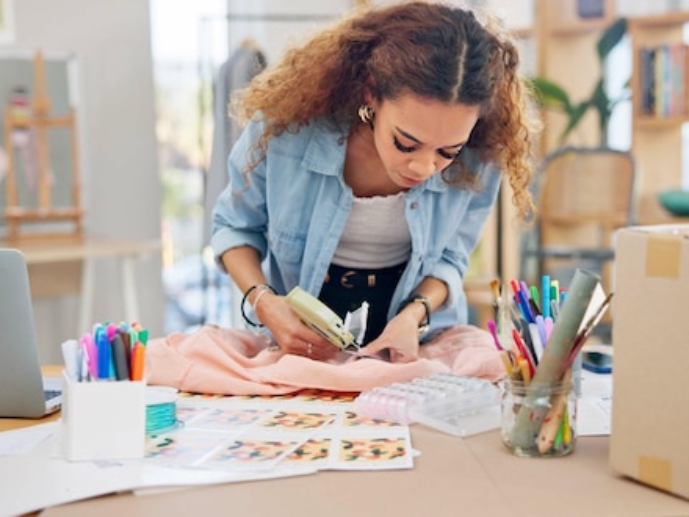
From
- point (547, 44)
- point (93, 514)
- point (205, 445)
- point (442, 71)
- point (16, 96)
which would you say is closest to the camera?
point (93, 514)

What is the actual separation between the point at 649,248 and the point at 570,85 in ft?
12.2

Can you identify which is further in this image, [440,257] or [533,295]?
[440,257]

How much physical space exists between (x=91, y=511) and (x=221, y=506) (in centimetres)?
12

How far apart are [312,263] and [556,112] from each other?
2994 mm

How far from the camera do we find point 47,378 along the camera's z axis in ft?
5.46

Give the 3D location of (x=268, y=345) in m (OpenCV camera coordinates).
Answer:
(-0.12, 0.13, 1.66)

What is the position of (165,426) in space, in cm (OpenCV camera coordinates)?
(-21, 20, 128)

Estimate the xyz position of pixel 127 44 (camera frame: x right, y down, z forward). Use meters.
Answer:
(-0.81, -0.80, 4.03)

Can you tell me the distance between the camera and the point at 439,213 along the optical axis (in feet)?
5.98

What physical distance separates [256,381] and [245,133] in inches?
21.2

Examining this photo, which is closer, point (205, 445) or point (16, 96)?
point (205, 445)

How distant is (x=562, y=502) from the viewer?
1028 mm

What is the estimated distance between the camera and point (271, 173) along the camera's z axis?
1791mm

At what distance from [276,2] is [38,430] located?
3.23m

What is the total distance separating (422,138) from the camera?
156cm

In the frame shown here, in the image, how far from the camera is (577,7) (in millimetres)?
4506

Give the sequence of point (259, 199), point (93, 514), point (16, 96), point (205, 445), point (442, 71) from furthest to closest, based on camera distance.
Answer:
point (16, 96) → point (259, 199) → point (442, 71) → point (205, 445) → point (93, 514)

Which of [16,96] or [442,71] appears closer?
[442,71]

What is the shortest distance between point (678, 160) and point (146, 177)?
6.99ft

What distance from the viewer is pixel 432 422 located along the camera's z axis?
4.22ft

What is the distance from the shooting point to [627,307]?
1.08m

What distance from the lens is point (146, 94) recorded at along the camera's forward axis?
13.4 feet
